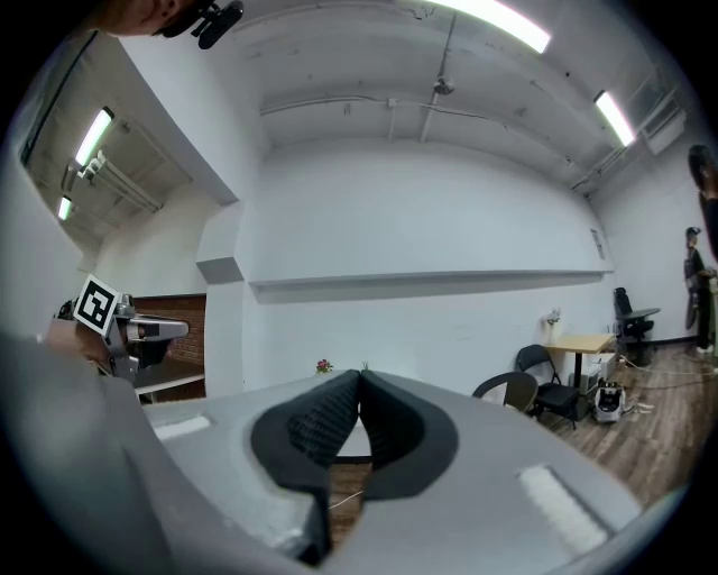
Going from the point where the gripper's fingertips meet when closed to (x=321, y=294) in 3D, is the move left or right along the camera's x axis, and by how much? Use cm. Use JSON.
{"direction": "left", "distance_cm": 30.3}

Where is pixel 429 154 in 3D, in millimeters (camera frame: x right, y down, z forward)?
(752, -1435, 1506)

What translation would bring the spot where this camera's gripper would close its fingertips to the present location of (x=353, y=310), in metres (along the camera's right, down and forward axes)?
(-0.042, 0.139, 1.188)

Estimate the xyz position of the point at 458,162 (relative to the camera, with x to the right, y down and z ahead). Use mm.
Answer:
(1092, -1376, 1487)

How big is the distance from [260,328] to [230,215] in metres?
0.975

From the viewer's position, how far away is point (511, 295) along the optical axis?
4.231ft

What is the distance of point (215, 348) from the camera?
1.040 metres

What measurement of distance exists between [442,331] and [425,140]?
2114mm

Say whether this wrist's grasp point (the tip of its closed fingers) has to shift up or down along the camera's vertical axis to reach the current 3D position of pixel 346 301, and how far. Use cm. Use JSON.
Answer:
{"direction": "down", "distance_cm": 7.1}

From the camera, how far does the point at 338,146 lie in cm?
154.0

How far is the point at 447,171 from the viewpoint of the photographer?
1443mm

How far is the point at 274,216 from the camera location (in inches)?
52.15

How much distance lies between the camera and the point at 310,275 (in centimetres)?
119.1

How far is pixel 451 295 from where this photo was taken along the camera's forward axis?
1304 millimetres

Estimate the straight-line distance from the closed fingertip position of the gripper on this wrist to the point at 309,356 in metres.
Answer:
1.273

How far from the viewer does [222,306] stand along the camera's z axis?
1122 millimetres

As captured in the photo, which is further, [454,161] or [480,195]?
[454,161]

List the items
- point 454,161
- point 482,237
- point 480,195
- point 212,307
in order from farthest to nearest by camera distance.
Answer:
point 454,161
point 480,195
point 482,237
point 212,307

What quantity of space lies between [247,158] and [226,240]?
862 mm

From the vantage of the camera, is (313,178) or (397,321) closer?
(397,321)

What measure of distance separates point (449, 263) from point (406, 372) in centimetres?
88.6

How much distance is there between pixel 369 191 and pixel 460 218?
829 mm

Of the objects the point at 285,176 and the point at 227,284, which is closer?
the point at 227,284

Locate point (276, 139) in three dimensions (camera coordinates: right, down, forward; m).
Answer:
(-0.988, -1.721, 1.510)

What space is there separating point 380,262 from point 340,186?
0.803 m

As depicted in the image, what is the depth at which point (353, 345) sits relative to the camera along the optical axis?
4.040 feet

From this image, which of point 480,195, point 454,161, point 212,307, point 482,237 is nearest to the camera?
point 212,307
